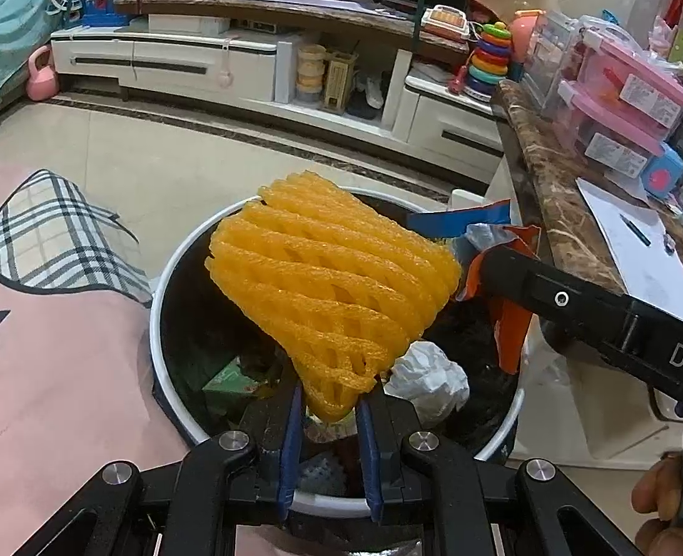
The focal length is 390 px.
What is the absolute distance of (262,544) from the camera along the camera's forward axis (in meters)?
0.14

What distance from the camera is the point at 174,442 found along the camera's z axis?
15.6 centimetres

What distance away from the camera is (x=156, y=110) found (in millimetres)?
1243

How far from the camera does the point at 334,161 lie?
1.18 metres

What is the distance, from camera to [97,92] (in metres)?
1.27

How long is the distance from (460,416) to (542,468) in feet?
0.53

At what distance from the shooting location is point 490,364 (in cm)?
21.7

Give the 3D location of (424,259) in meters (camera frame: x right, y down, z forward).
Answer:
(0.026, -0.006, 0.118)

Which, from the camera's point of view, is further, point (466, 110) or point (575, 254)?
point (466, 110)

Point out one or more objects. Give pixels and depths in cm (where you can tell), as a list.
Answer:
- crumpled white paper [429,376]: 22.1 cm
- white-rimmed trash bin [155,360]: 15.5 cm
- orange foam fruit net [332,285]
- marble counter [551,173]: 46.0 cm

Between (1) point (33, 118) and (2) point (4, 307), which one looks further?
(1) point (33, 118)

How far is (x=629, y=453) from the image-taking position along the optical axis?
1.823 feet

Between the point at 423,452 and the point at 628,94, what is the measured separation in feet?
1.93

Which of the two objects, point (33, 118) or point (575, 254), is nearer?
point (575, 254)

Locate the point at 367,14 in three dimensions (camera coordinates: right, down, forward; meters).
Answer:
(0.086, -0.794, 0.971)

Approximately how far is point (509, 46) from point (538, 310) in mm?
1042

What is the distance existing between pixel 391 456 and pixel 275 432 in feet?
0.09

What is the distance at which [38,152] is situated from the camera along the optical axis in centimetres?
101.9
